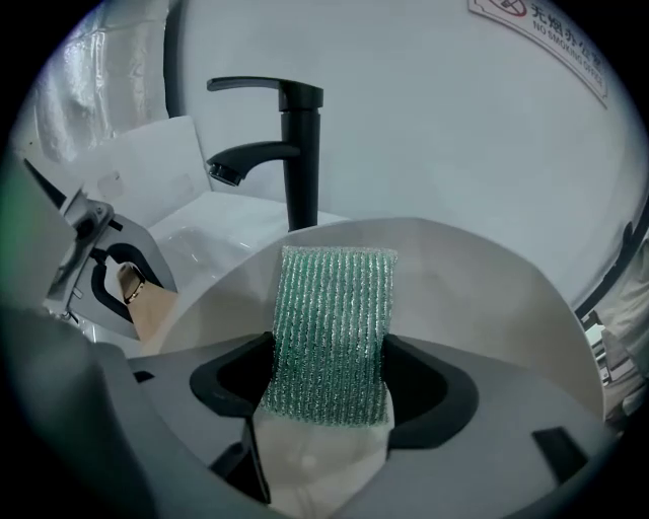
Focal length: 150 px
Can you estimate how far the scrubber at x=335, y=314 is from pixel x=351, y=233 (metres)?
Answer: Roughly 0.067 m
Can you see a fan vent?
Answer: No
